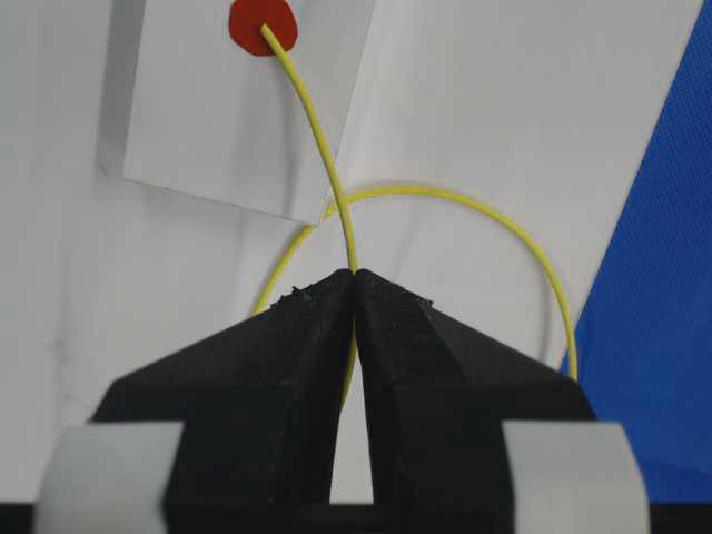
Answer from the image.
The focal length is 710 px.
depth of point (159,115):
7 in
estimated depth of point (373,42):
8 in
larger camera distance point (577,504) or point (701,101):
point (701,101)
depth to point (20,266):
8 in
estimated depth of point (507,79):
8 in
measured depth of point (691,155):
9 in
